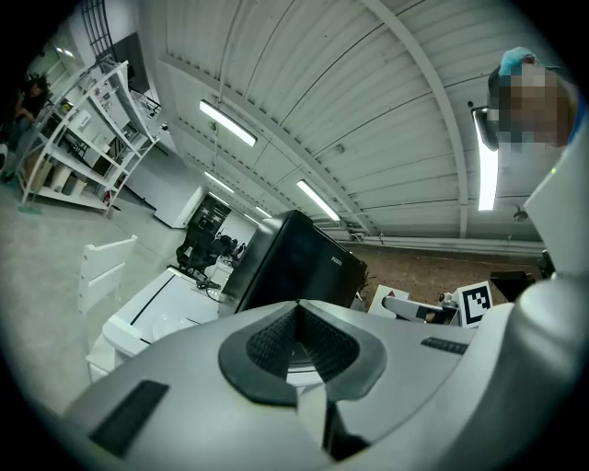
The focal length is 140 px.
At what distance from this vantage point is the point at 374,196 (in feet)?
7.551

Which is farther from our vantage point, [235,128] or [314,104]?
[235,128]

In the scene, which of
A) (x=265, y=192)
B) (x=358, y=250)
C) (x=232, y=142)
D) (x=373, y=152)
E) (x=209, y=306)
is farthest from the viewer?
(x=265, y=192)

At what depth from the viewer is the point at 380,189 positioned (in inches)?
82.60

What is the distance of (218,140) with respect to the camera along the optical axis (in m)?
2.761

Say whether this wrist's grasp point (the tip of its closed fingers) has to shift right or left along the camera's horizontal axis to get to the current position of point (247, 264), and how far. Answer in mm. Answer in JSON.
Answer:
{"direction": "left", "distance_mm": 185}

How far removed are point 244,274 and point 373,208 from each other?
283.3cm

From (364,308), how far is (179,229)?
609.5cm

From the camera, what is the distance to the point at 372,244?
3053mm

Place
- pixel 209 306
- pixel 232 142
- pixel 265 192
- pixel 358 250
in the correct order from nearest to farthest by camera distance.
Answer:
pixel 209 306, pixel 232 142, pixel 358 250, pixel 265 192

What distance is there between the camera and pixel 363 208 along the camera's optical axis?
2755 millimetres

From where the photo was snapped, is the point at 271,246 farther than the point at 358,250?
No

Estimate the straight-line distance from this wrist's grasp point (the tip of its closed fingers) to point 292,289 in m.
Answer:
0.298

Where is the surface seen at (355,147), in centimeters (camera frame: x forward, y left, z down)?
(165.9, -81.9, -118.8)

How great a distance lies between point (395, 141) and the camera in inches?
50.14

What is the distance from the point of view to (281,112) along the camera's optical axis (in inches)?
64.11

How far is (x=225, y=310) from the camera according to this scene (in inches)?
16.30

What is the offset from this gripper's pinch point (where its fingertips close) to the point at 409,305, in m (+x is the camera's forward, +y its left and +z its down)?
(0.059, -0.170, 0.061)

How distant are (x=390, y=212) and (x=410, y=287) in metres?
1.472

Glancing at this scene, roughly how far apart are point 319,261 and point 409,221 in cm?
288.8

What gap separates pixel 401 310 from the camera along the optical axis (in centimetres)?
17.6

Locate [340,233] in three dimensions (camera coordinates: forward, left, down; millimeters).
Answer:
(3684, -1215, -6)

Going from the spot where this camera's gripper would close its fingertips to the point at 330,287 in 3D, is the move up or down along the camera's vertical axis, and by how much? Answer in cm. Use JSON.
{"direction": "down", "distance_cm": 13.3}

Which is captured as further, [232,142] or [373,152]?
[232,142]

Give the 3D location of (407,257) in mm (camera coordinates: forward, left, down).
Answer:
(2389, -2269, 487)

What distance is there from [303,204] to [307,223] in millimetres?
3608

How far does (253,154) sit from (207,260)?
2.432 m
